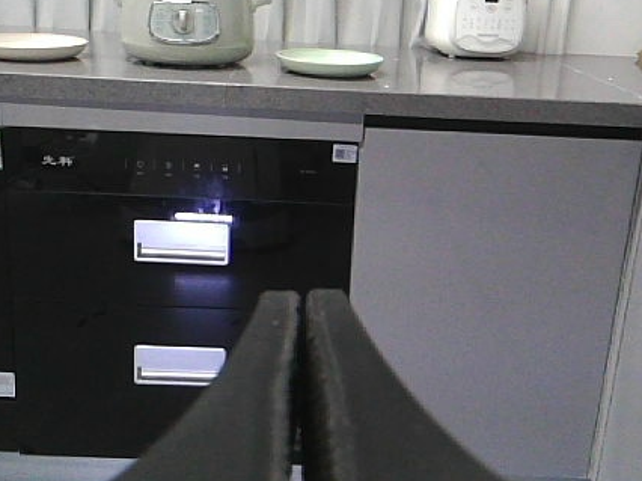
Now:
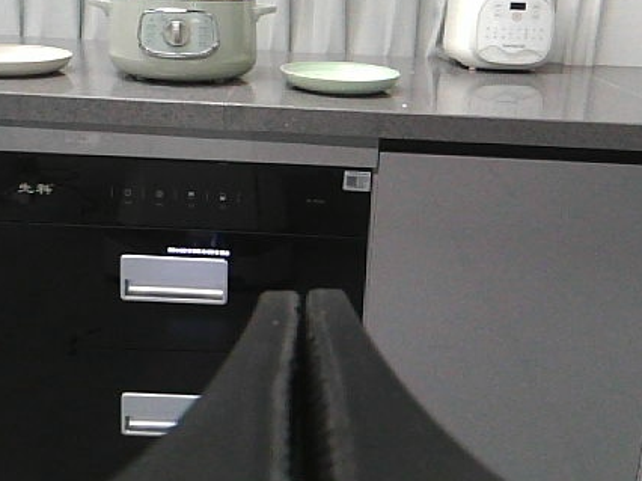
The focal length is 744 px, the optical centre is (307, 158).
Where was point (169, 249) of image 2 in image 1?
[177, 215]
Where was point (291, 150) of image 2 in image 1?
[286, 125]
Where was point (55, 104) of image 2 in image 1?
[75, 85]
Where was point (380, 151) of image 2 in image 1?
[365, 126]
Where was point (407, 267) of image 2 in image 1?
[390, 231]
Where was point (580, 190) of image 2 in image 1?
[542, 161]
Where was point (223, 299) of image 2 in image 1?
[226, 260]
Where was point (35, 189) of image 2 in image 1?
[57, 161]
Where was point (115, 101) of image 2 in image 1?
[129, 82]
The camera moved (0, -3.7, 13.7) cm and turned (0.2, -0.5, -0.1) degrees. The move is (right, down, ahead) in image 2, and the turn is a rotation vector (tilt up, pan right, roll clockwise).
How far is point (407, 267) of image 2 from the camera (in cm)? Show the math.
Match in image 1: (390, 231)
Lens distortion: small
With the camera's turn undone = (390, 231) rotated by (-0.2, 0.5, 0.1) degrees = (396, 234)
Parallax in y = 234 - 267 = -33 px
Pixels from centre = 234 - 158 = 76 px
Depth = (focal length · move down - pixels from centre · move ahead) / parallax = (744 · (-3.7) - 76 · 13.7) / (-33) = (-2752.8 - 1041.2) / (-33) = -3794 / (-33) = 115.0 cm
